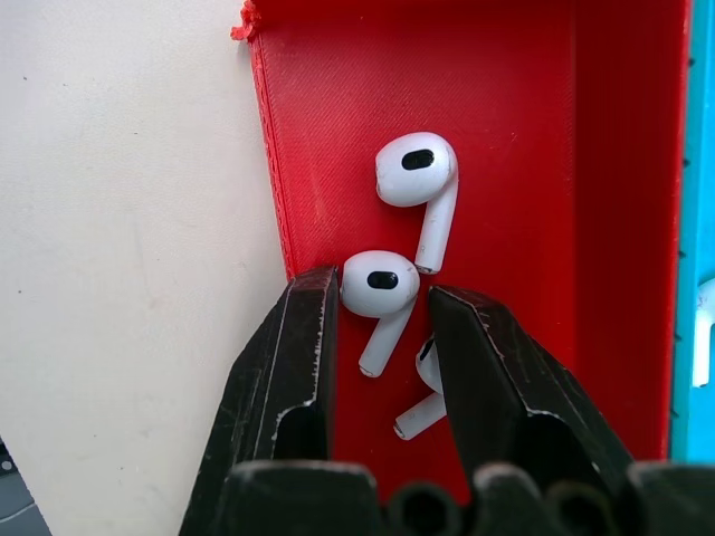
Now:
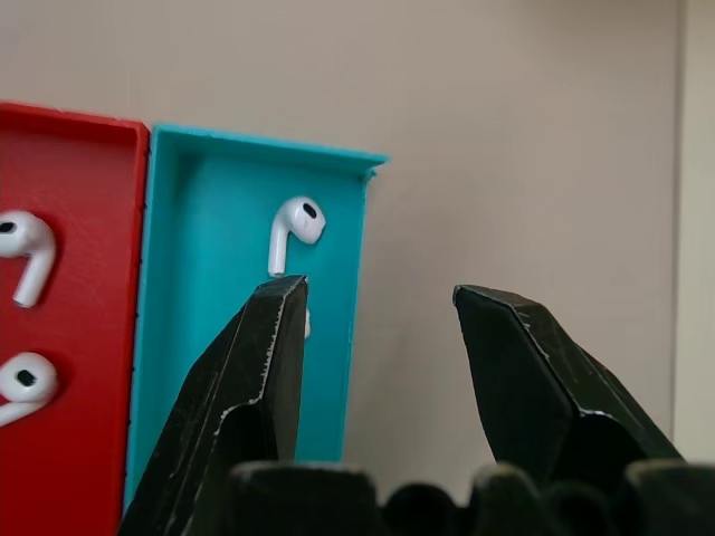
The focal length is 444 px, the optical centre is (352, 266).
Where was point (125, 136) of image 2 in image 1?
out of view
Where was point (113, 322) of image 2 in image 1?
[537, 273]
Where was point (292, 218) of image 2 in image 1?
out of view
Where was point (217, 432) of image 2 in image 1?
on the gripper
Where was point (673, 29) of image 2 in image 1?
out of view
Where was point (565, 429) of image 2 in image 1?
on the gripper
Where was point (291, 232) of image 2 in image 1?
out of view
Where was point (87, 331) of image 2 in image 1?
[504, 292]
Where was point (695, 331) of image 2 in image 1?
out of view
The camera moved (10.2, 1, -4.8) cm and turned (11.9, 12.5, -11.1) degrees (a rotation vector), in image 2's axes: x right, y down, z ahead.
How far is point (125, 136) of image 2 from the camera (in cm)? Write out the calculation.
Match in image 1: out of view, so can't triangulate
Depth by eye ≈ 13.8 cm
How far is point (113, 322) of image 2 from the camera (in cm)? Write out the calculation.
Match in image 1: (537, 273)
Lens distortion: small
Without the rotation = (537, 273) rotated by (-11.9, -12.5, 11.1) degrees = (422, 389)
Parallax in x = 422 - 113 = 309 px
Pixels from centre = 422 - 352 = 70 px
Depth = (focal length × move right - pixels from centre × move ahead) / parallax = (444 × 10.2 - 70 × (-4.8)) / 309 = (4528.8 - (-336)) / 309 = 4864.8 / 309 = 15.7 cm
